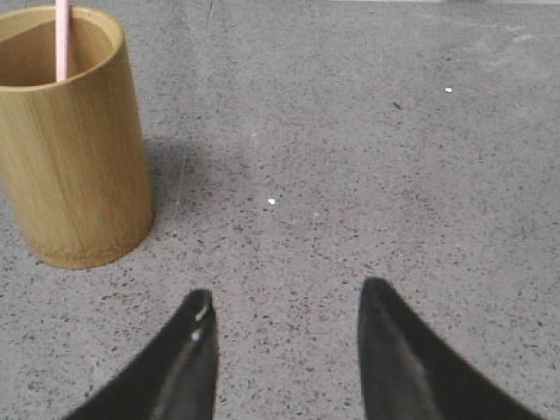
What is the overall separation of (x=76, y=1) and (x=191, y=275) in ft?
1.221

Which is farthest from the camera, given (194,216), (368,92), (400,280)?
(368,92)

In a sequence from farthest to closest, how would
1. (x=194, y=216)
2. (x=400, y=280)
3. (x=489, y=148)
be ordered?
(x=489, y=148)
(x=194, y=216)
(x=400, y=280)

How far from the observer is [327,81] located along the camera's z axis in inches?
19.75

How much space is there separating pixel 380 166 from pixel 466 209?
67mm

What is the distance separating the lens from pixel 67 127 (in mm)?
276

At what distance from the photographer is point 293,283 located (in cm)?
35.0

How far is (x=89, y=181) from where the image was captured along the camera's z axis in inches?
12.01

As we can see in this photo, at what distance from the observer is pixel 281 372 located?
310mm

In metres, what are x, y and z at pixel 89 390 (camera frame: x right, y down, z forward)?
(-0.094, 0.089, 0.301)

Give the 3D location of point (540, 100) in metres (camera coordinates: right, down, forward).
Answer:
(0.219, -0.092, 0.490)

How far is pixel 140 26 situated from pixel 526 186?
1.222 ft

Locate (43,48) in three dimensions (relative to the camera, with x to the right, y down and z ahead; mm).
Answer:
(-132, -90, 324)

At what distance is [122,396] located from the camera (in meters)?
0.078

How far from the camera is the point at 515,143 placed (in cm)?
44.9

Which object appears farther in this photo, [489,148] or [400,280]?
[489,148]

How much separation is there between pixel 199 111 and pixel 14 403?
0.821ft

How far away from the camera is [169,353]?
0.288ft

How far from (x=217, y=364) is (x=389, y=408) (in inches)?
1.18

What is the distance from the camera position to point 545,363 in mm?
319

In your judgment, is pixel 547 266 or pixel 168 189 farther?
pixel 168 189

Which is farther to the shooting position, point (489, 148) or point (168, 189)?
point (489, 148)

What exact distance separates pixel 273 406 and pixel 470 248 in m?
0.161
